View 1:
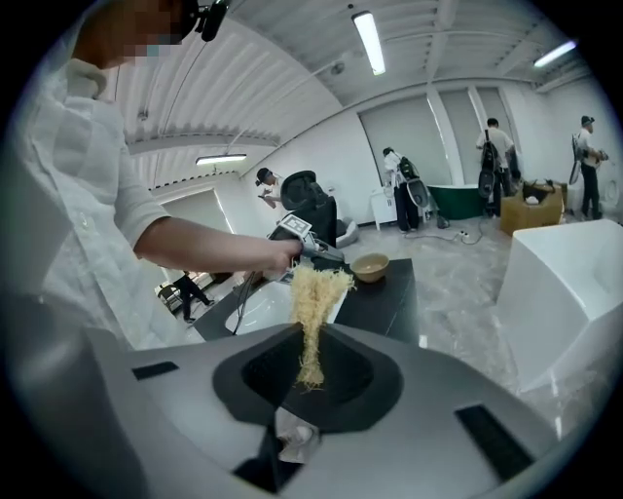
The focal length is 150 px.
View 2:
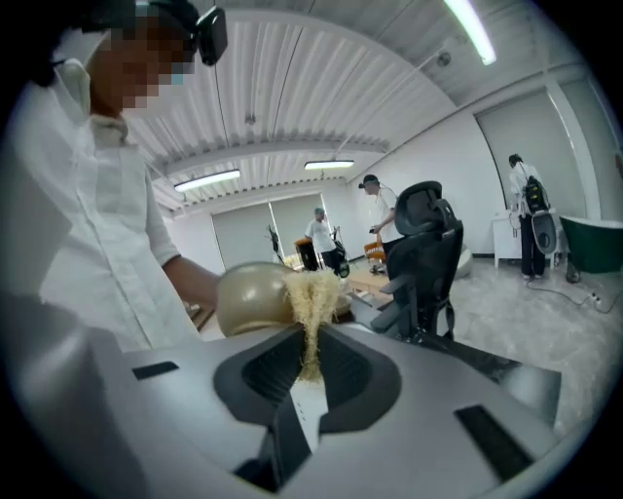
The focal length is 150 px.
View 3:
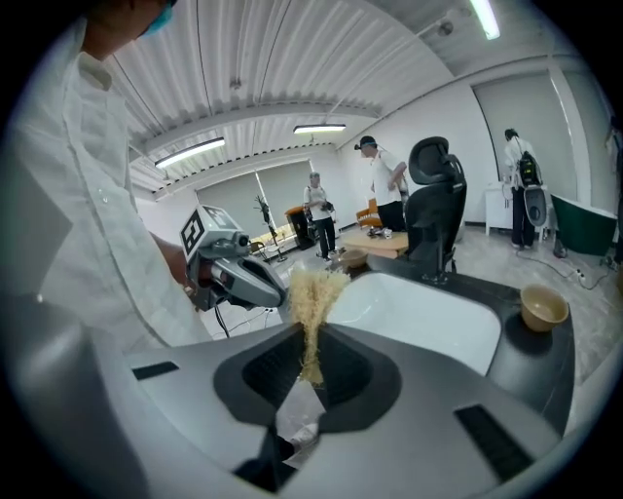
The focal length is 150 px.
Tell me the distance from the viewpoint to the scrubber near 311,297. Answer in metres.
0.11
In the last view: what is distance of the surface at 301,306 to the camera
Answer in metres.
0.11
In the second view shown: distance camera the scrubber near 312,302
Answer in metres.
0.11
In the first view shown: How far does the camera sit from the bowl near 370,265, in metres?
0.44
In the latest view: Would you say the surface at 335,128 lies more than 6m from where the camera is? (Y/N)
N
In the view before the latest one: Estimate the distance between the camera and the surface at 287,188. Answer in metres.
4.11
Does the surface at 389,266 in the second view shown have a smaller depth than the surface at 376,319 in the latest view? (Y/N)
N
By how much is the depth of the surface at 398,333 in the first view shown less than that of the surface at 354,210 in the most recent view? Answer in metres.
4.46
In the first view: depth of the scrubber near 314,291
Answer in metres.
0.11
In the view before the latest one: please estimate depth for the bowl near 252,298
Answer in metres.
0.10
